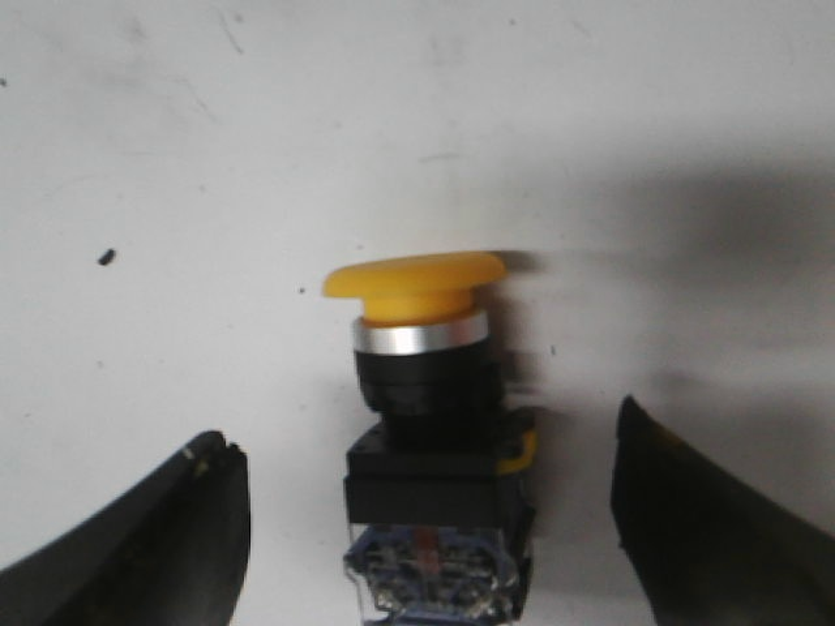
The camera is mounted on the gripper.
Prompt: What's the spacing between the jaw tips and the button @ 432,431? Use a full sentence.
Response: The Euclidean distance from the gripper fingertips to the button @ 432,431 is 1.6 centimetres.

